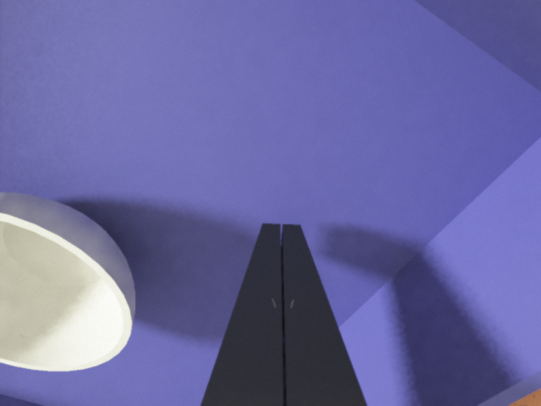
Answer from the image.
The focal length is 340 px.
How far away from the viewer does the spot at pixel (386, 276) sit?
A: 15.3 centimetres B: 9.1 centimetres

A: 15.3 centimetres

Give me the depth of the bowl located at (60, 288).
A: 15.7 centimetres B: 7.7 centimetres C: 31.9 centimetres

A: 15.7 centimetres

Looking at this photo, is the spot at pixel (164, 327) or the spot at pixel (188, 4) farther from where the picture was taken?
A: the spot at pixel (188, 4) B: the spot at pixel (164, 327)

B: the spot at pixel (164, 327)

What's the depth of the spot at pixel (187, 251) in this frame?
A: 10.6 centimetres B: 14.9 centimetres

B: 14.9 centimetres

